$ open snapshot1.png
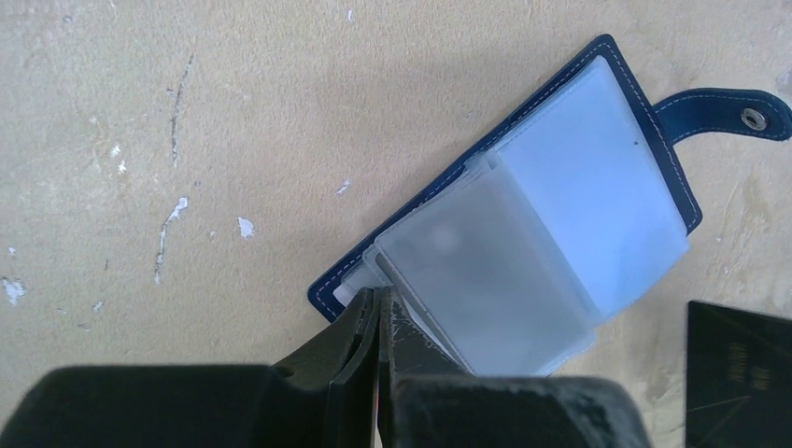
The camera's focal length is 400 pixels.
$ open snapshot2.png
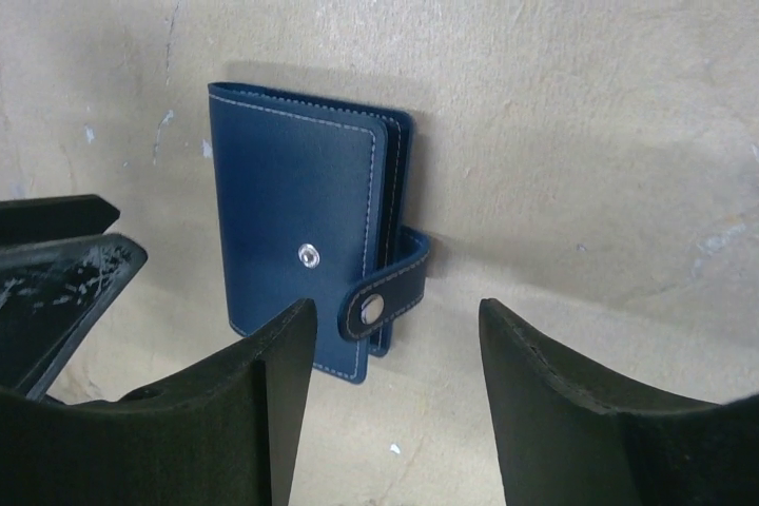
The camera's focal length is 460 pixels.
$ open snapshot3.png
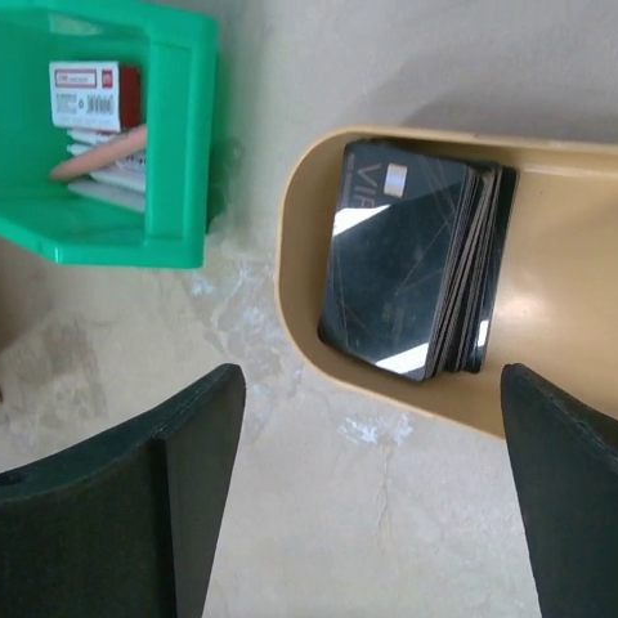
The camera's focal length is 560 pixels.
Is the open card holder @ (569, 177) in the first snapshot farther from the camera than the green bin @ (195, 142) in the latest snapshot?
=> no
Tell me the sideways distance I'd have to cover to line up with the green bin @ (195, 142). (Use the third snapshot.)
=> 8.5 cm to the left
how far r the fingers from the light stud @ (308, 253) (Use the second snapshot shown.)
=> 4.1 cm
